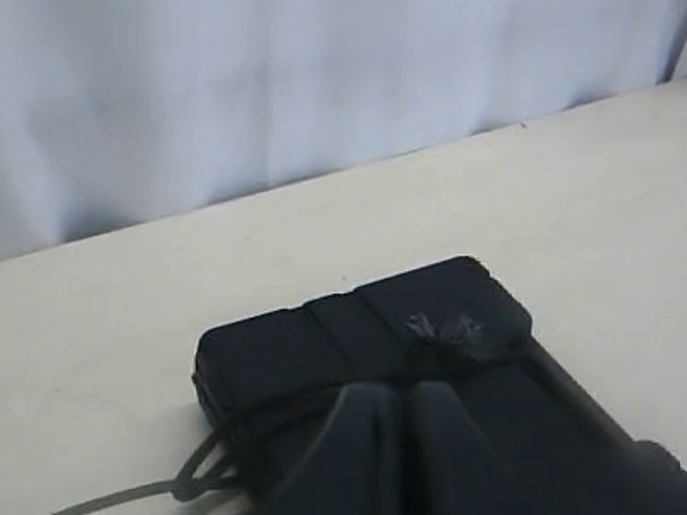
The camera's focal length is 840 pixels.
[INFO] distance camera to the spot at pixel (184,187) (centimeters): 72.7
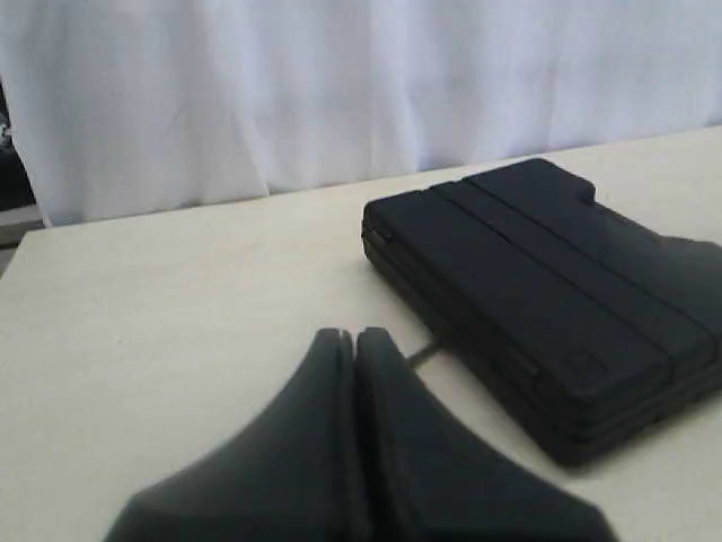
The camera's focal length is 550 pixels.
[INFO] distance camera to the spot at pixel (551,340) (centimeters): 33.9
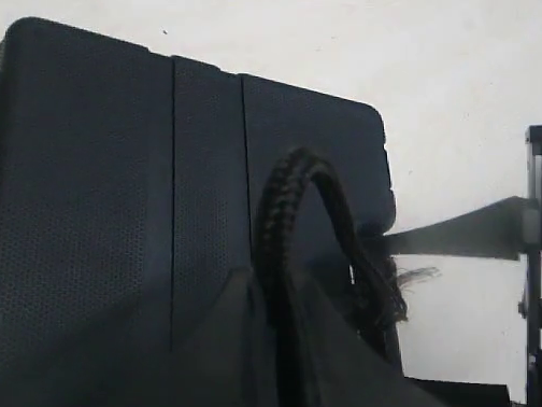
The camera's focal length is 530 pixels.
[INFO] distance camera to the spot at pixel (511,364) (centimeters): 38.6
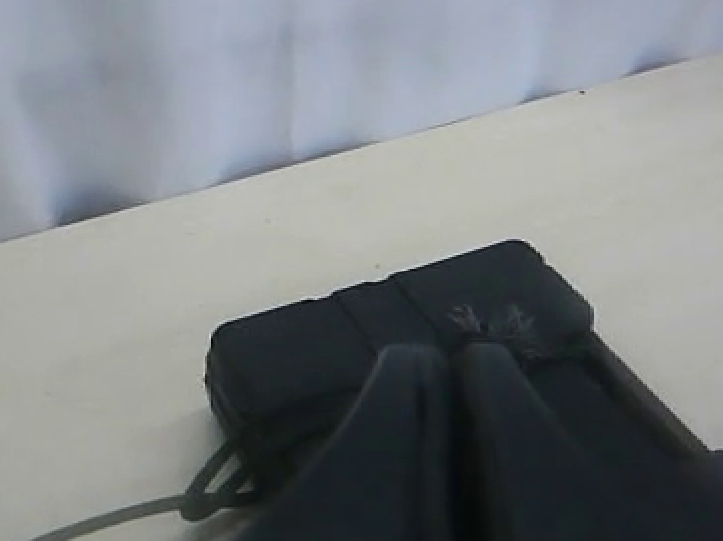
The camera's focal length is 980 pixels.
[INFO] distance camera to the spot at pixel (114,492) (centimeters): 52.6
